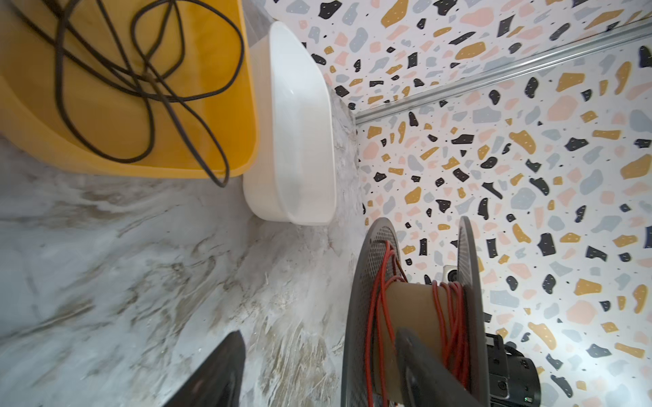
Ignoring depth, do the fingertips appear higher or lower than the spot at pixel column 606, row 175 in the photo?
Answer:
Lower
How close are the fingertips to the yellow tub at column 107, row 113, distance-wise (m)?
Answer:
0.218 m
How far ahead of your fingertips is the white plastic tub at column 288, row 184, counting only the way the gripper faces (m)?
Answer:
0.301 m
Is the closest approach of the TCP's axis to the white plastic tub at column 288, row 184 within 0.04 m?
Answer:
No
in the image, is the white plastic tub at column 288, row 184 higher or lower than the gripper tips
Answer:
Higher
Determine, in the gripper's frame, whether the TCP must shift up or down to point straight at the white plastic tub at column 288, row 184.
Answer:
Down
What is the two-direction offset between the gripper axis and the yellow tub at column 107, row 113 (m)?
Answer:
Left by 0.160 m, then up by 0.074 m
